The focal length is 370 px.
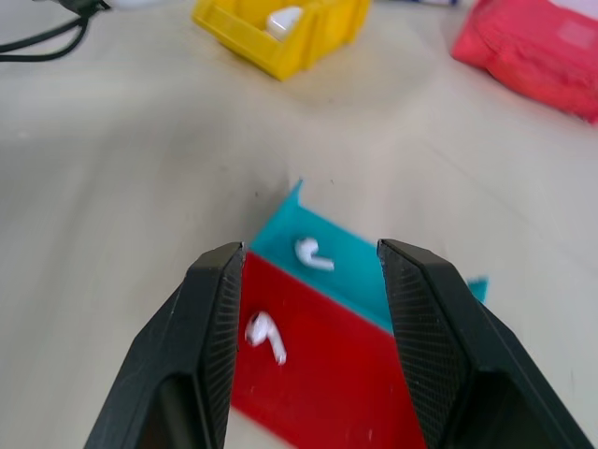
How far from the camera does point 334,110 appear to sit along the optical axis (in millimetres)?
405

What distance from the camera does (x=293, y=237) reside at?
0.274m

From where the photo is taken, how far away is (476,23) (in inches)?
20.20

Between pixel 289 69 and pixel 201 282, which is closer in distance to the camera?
pixel 201 282

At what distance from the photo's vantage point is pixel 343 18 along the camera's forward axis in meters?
0.422

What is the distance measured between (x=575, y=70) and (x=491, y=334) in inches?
22.46

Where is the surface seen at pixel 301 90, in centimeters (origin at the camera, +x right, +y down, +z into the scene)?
(1.0, -14.8, 41.4)

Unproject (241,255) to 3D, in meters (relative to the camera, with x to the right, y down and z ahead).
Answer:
(-0.013, 0.009, 0.095)

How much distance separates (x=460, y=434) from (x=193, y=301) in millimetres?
52

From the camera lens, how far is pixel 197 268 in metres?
0.076

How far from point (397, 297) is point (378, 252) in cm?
2.1

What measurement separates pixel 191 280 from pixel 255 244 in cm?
18.4

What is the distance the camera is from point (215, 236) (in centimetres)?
28.2

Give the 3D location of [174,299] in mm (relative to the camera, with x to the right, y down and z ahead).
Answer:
(-22, 14, 69)

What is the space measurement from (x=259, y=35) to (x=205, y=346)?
38.2 centimetres

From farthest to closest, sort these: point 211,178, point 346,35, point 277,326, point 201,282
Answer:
point 346,35
point 211,178
point 277,326
point 201,282

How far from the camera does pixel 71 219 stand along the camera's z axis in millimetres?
269

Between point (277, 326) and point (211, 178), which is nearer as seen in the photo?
point (277, 326)

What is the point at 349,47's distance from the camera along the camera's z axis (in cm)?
49.0

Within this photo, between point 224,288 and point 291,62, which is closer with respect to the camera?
point 224,288

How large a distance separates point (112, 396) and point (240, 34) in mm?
395

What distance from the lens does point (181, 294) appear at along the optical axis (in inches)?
2.76

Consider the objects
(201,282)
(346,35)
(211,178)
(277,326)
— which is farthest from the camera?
(346,35)
